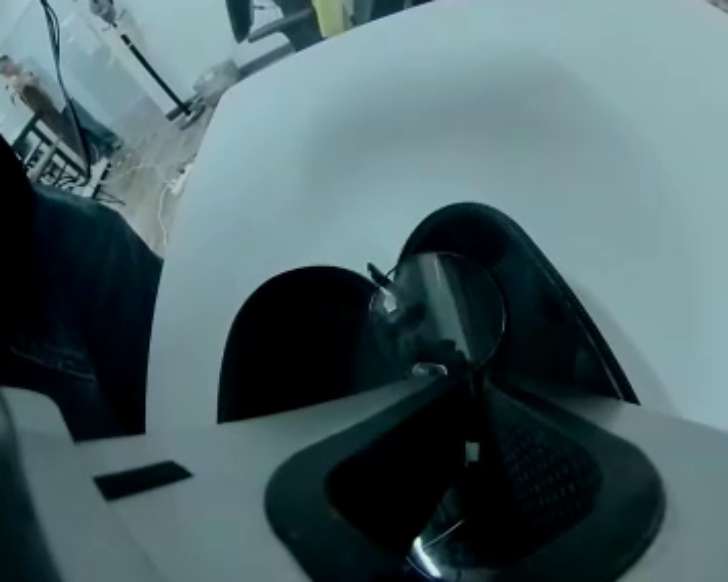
camera to the point at 651,222 distance pls
=> 0.106 meters
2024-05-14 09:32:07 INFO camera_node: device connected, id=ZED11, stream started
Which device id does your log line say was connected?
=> The connected device id is ZED11.
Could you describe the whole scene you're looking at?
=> I'm looking down at a smooth white surface, with dark rounded shapes and a clear, round, thin-rimmed object in front of me. Dark fabric that looks like clothing is at the left edge. Behind the surface there is a floor with cables and some equipment against a pale wall.
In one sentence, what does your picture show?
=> It shows a wide-angle view of a white tabletop with black gripper parts around a clear round object, and a cluttered room behind.
how far away is the point at 312,226 from the camera in this shot
=> 0.201 meters
